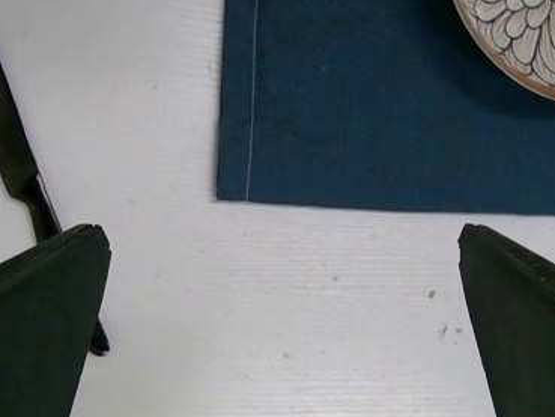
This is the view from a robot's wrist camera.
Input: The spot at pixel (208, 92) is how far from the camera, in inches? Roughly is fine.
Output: About 14 inches
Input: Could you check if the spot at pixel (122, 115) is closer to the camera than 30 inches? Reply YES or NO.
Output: YES
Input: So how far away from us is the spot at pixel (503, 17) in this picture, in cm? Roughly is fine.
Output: About 39 centimeters
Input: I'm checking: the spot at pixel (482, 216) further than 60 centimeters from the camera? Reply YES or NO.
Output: NO
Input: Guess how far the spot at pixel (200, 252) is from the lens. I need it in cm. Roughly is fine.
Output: About 36 centimeters
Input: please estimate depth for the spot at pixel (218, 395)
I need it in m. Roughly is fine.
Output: About 0.36 meters
